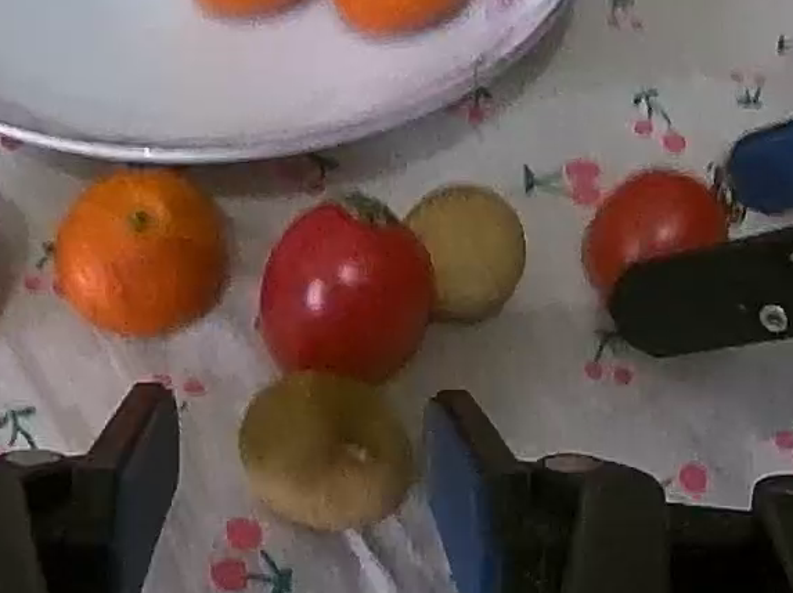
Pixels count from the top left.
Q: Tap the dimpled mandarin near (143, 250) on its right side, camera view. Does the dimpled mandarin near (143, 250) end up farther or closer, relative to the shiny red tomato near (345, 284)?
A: farther
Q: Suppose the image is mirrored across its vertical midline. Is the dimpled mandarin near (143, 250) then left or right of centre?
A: right
